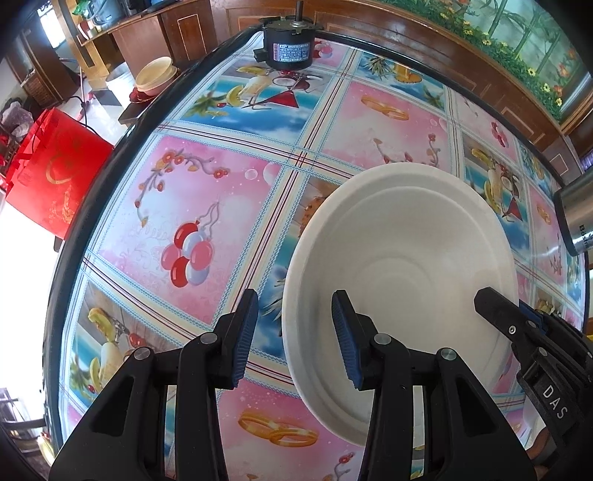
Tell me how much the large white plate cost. The photo can't show what the plate cost.
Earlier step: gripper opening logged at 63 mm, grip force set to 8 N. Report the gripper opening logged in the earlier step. 63 mm
Which one's further back, the tablecloth at pixel (208,207) or pixel (220,369)? Return JSON. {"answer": "tablecloth at pixel (208,207)"}
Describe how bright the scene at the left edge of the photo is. Very bright, overexposed in places
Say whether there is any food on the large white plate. No, it's empty
is the white plates at pixel (400,266) closer than 0.07 m to the camera
Return JSON. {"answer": false}
